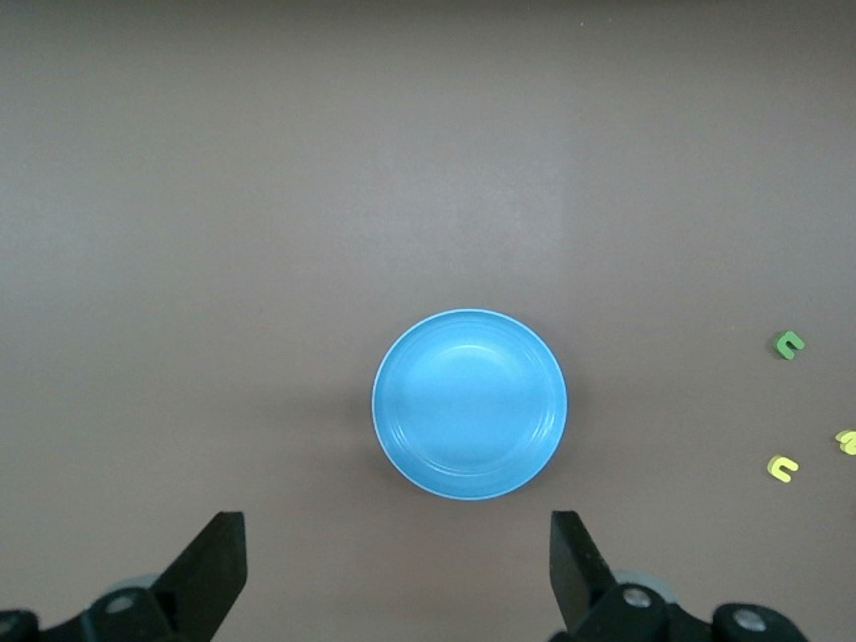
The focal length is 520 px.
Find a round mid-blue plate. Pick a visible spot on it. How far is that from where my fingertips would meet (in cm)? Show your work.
Where the fingertips would meet: at (399, 522), depth ≈ 16.4 cm
Round mid-blue plate: at (471, 395), depth ≈ 54.0 cm
Forward = object depth - fingertip depth = 54.0 - 16.4 = 37.6 cm
Right of the fingertips ≈ 5.1 cm
Down from the fingertips ≈ 0.9 cm
Straight-line distance = sqrt(forward^2 + right^2 + down^2) = sqrt(37.6^2 + 5.1^2 + 0.9^2) = 38.0 cm
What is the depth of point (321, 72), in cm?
52.8
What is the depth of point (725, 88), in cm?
51.4
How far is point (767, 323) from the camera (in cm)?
53.2
